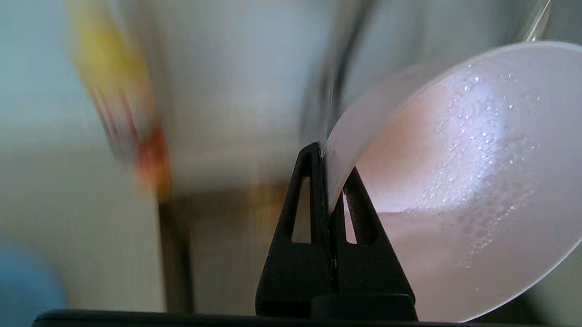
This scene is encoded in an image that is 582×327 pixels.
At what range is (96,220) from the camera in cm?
36.7

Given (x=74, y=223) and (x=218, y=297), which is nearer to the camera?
(x=74, y=223)

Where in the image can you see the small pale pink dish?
(469, 181)

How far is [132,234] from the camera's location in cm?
36.8

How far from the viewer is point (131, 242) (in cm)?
36.2

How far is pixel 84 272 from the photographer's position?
1.093 ft

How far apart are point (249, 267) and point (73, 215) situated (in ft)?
1.027

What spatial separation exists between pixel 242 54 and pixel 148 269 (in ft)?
1.019

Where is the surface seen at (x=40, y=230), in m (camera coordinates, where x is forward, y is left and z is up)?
(0.347, 0.301, -0.075)

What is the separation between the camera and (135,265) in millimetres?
349

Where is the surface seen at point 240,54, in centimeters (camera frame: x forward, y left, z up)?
(42.3, 7.6, 16.3)

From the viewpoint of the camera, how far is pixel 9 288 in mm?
311

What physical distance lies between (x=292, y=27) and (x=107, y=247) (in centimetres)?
37.3

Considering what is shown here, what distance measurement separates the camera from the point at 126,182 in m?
0.400

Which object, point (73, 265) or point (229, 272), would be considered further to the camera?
point (229, 272)

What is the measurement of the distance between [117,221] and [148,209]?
3.8 cm

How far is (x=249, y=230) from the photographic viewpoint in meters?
0.595
